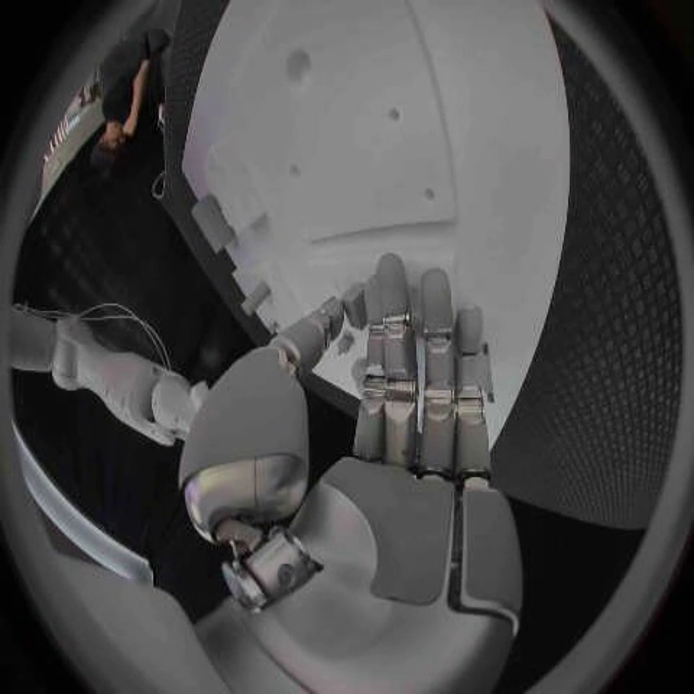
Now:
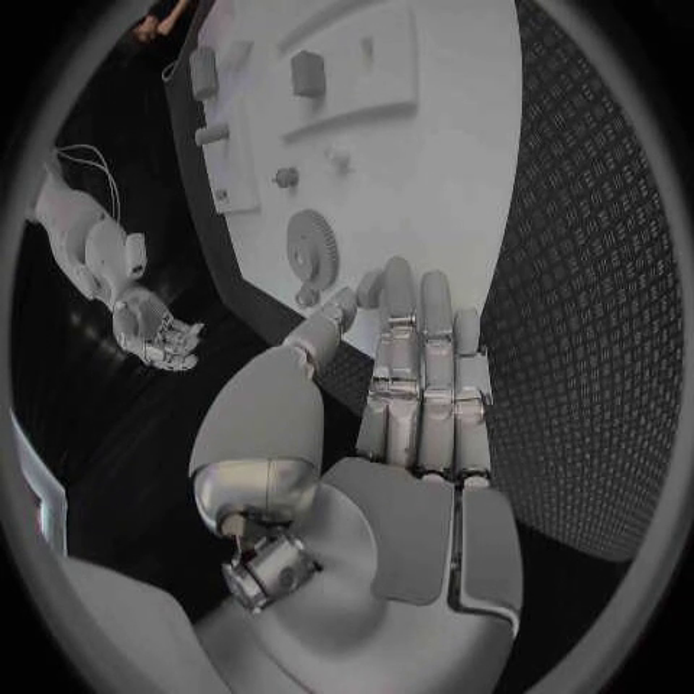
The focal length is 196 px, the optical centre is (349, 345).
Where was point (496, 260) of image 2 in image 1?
[512, 409]
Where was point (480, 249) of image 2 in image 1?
[502, 404]
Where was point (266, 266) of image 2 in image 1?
[327, 369]
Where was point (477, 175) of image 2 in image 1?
[501, 374]
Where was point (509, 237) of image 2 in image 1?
[521, 400]
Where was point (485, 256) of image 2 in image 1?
[505, 407]
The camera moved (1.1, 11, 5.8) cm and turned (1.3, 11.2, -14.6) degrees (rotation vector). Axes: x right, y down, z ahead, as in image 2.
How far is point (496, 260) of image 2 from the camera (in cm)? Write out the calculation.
Match in image 1: (512, 409)
Lens distortion: too large to triangulate
Estimated depth ≈ 8.5 cm
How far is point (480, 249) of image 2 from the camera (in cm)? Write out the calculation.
Match in image 1: (502, 404)
Lens distortion: too large to triangulate
Estimated depth ≈ 8.8 cm
